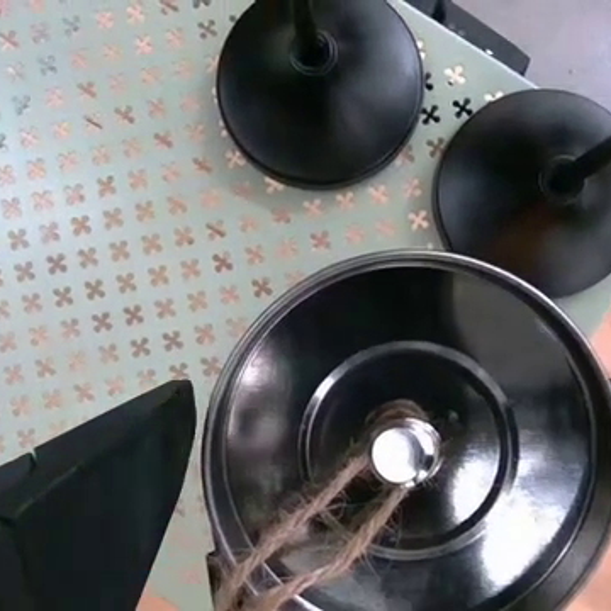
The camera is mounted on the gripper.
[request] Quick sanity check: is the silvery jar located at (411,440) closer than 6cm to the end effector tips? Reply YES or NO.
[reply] YES
